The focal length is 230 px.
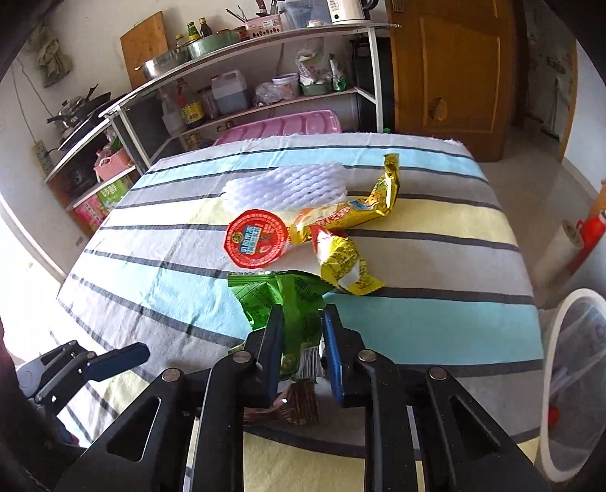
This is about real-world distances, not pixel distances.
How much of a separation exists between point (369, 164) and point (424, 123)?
95.2 centimetres

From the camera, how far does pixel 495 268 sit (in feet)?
0.440

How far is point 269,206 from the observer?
7.65 inches

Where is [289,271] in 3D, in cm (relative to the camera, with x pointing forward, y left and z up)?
(12.3, 0.6, -0.9)

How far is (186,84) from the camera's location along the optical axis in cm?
79.8

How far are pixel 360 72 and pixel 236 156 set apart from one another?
96.8 centimetres

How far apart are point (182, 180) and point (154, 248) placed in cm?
14.2

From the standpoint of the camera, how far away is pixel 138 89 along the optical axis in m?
0.531

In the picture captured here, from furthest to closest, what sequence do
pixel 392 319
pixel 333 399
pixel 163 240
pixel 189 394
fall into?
pixel 163 240 → pixel 392 319 → pixel 333 399 → pixel 189 394

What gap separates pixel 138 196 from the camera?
332mm

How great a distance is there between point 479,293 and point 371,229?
0.325 ft

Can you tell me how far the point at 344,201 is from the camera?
0.613 ft

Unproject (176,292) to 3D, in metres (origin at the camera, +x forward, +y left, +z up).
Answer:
(0.179, 0.108, -0.033)

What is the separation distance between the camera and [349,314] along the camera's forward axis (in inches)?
5.58

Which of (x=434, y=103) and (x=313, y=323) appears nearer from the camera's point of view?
(x=313, y=323)

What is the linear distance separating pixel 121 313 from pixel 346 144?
0.330 m

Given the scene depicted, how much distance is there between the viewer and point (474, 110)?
0.764 m

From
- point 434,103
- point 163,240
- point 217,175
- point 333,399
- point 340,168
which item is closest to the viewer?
point 333,399

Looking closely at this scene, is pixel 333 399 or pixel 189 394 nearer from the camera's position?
pixel 189 394

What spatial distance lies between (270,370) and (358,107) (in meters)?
1.311

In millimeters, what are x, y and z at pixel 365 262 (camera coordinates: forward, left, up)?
(148, -41, -5)

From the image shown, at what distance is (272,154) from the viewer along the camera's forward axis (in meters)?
0.297
